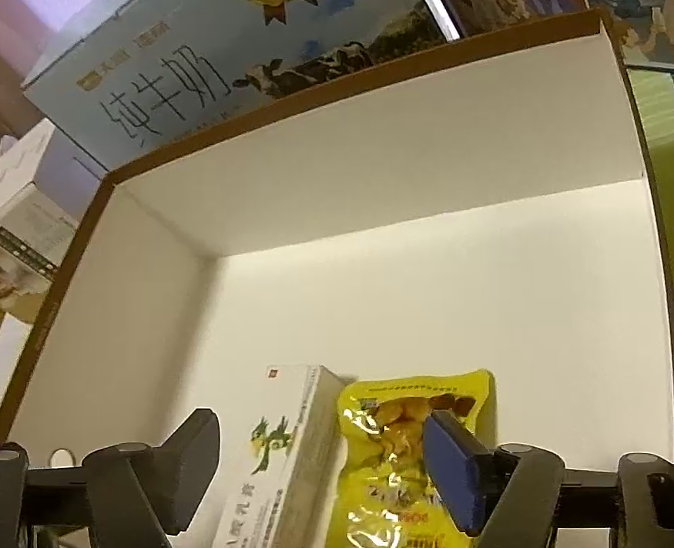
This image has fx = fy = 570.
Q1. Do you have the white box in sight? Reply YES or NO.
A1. YES

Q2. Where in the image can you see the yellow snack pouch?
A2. [400, 484]

